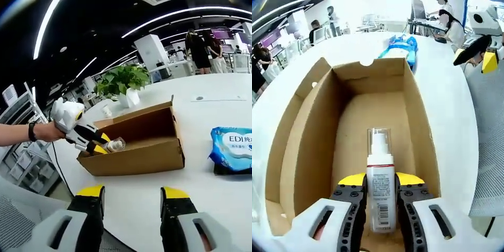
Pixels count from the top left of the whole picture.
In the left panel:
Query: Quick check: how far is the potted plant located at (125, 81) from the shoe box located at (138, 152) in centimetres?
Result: About 54.9 cm apart.
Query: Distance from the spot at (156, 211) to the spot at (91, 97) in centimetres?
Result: I'd say 565.5 cm.
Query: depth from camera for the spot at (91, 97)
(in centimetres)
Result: Roughly 526.9 cm from the viewpoint.
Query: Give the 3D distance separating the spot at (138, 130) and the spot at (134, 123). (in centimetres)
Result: I'd say 3.0 cm.
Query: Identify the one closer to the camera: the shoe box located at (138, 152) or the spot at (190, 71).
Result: I'd say the shoe box located at (138, 152).
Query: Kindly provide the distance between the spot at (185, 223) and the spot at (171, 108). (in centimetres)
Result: About 28.7 cm apart.
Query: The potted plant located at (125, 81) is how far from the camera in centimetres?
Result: About 65.7 cm.
